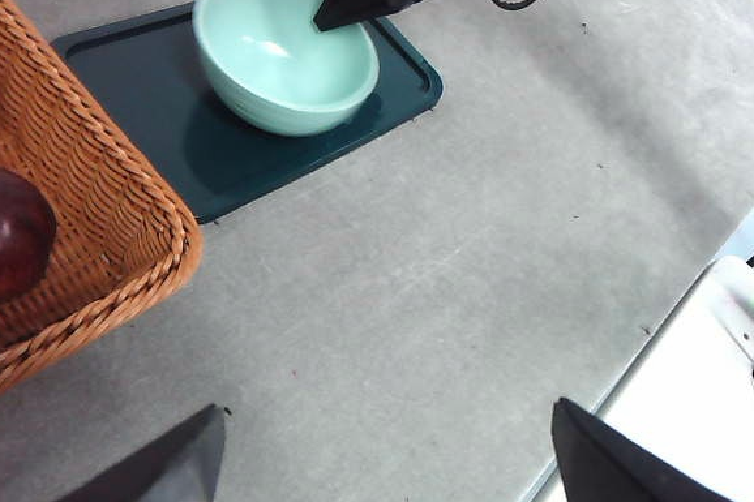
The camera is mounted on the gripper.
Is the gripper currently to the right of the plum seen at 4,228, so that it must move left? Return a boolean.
true

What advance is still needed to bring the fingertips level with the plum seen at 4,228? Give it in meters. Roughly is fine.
0.16

